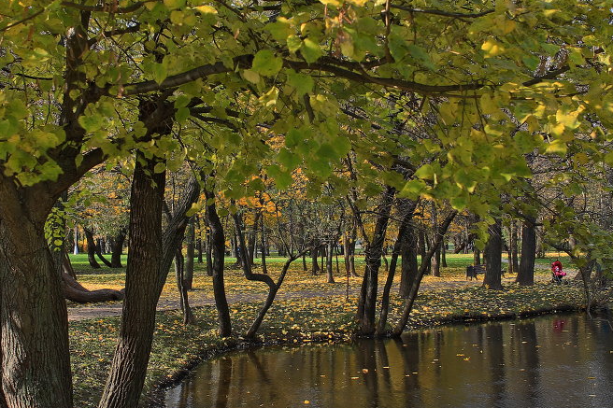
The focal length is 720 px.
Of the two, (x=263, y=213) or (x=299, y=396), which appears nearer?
(x=299, y=396)

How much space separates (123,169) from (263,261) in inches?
679

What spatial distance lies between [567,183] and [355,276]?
80.4 ft

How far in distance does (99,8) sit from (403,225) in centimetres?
1123

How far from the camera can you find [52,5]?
311 centimetres

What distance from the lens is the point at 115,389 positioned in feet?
21.6

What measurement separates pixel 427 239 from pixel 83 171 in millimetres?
13500

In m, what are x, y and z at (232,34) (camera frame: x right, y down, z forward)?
(-0.41, -0.93, 3.87)

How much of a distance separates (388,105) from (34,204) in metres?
3.05

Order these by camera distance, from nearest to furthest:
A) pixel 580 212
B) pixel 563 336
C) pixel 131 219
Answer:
pixel 580 212
pixel 131 219
pixel 563 336

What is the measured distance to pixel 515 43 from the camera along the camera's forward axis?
123 inches

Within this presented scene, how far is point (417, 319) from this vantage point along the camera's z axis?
18113mm

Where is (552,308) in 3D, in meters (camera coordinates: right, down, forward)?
(6.83, 2.88, 20.50)

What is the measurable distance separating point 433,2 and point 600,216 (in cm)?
706

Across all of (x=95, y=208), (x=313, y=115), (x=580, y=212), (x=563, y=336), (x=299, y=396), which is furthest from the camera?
(x=95, y=208)

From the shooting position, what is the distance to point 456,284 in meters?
27.8

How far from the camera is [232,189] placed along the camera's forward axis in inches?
182

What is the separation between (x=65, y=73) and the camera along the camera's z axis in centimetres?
442

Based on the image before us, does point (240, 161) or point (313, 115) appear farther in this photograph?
point (240, 161)

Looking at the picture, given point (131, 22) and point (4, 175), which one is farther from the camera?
point (131, 22)

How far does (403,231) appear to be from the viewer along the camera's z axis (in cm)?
1480

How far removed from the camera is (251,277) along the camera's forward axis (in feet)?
47.3

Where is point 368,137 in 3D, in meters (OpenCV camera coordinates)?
(0.43, -0.46, 4.96)
